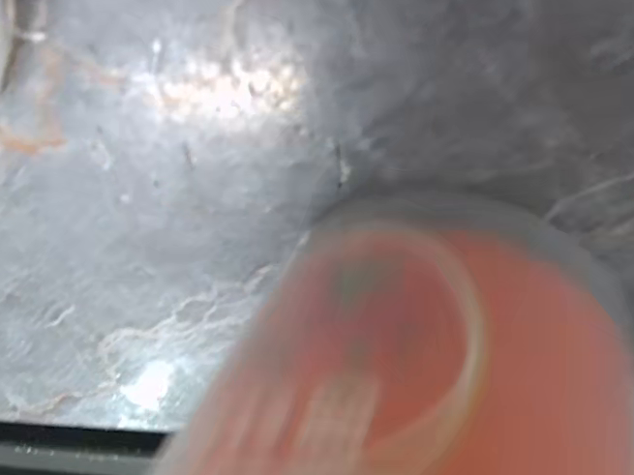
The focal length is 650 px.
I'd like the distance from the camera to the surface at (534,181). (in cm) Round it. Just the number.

10

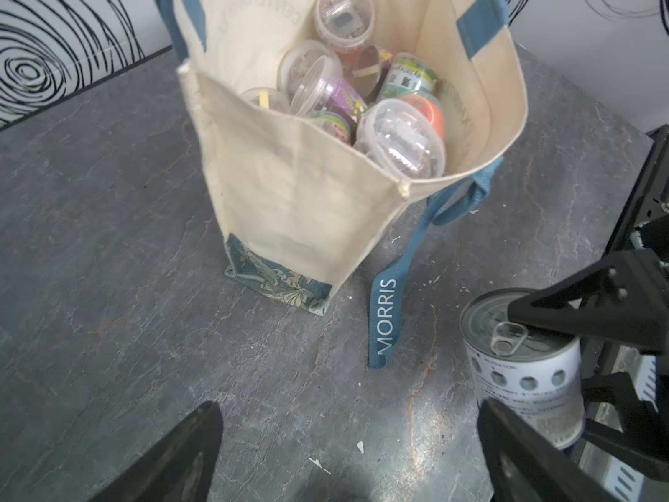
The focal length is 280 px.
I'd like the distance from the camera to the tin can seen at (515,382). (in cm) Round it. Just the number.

17

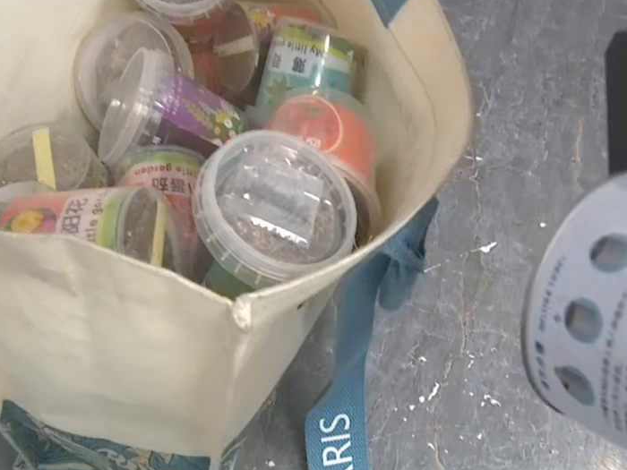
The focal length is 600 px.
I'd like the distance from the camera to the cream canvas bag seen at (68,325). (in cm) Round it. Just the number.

23

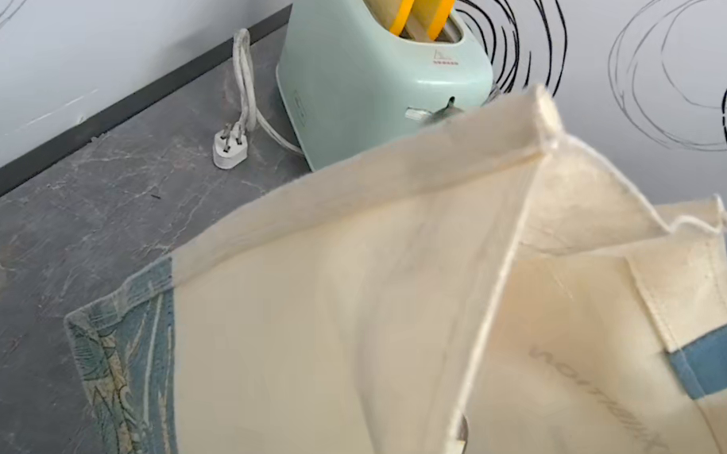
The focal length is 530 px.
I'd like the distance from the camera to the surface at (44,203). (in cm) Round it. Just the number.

43

